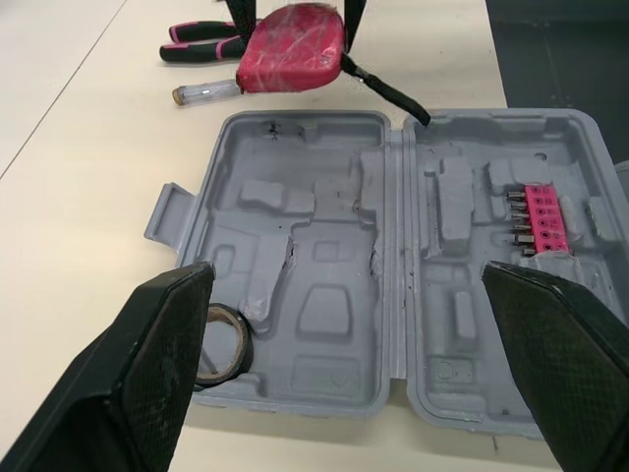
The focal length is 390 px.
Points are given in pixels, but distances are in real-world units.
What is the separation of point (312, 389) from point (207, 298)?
0.112 meters

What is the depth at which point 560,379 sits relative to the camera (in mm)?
70

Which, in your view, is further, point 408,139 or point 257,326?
point 408,139

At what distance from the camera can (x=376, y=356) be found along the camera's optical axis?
0.188 m

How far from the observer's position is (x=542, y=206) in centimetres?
21.4

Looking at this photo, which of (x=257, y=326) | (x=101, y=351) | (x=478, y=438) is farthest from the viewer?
(x=257, y=326)

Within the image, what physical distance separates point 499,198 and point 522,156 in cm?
4.2

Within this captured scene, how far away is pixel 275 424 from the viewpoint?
185mm

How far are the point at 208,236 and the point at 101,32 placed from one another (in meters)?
0.333

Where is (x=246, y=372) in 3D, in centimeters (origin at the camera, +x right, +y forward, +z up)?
(-3.6, 19.4, -6.9)

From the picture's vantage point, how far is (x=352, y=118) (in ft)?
0.886

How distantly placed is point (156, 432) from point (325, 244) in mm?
170

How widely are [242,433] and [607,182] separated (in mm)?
239

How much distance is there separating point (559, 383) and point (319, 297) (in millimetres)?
147

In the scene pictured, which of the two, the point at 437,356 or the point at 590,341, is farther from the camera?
the point at 437,356

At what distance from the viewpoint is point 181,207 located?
0.769 ft

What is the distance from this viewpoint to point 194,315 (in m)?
0.084

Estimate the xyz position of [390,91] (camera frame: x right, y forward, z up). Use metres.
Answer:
(0.044, 0.229, 0.086)

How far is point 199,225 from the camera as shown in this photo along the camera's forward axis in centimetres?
23.3

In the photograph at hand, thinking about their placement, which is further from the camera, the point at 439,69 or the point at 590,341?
the point at 439,69

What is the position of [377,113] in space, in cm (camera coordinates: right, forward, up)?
(4.2, 26.4, 8.4)

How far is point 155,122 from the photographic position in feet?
1.048

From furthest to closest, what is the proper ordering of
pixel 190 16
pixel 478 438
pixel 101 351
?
pixel 190 16 > pixel 478 438 > pixel 101 351
